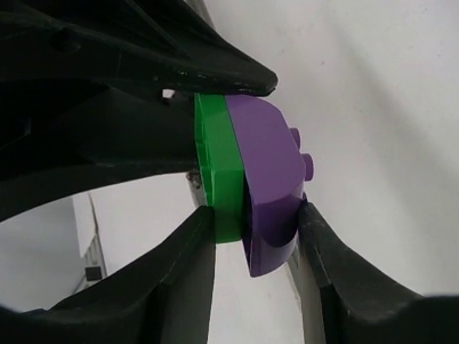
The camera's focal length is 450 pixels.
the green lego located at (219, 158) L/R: Left
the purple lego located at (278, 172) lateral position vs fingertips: 0.006 meters right
